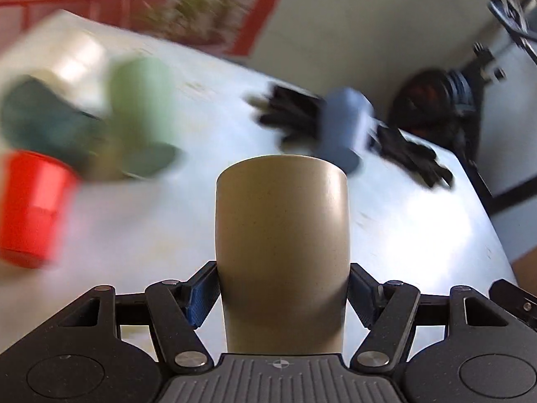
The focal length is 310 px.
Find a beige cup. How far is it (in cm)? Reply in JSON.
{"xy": [281, 230], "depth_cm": 11.3}
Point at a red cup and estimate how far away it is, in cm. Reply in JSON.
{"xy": [32, 205], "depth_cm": 14.4}
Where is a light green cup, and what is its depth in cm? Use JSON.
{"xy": [143, 102], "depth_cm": 23.1}
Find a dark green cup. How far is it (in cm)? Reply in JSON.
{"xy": [44, 118], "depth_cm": 18.5}
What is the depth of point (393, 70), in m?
1.402
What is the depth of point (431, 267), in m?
0.358
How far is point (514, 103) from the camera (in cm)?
103.8
